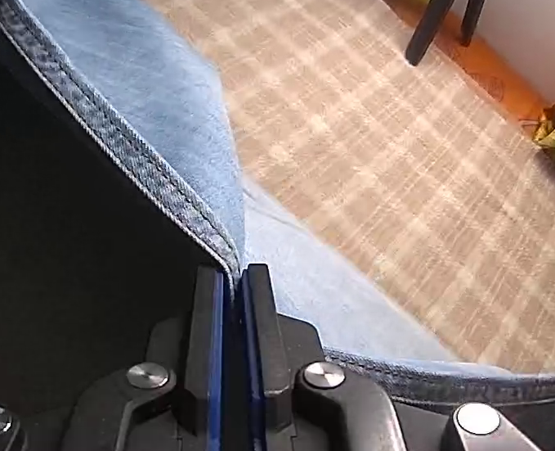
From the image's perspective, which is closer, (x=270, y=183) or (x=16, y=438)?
(x=16, y=438)

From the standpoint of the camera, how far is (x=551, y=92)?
47.3 centimetres

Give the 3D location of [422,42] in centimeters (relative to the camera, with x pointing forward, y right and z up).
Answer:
(41.3, 13.2, 15.6)

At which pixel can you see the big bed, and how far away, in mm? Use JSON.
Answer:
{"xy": [381, 101], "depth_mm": 374}

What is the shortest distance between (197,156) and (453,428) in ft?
0.344

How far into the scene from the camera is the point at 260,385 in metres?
0.082

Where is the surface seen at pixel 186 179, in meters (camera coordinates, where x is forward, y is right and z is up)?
(0.137, -0.025, 0.012)

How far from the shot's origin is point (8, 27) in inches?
5.05

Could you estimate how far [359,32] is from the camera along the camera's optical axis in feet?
1.334

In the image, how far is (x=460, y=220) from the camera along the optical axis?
13.72 inches

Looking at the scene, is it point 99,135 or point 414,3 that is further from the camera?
point 414,3

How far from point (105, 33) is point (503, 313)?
0.304 metres

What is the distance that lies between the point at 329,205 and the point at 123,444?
0.258 metres

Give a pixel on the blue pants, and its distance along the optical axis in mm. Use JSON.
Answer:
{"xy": [87, 36], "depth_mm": 172}

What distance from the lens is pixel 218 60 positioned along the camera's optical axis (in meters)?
0.339

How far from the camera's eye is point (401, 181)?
346 millimetres

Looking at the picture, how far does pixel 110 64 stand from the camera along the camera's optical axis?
0.165 m

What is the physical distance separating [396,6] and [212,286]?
42.6cm

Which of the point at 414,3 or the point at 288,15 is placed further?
the point at 414,3
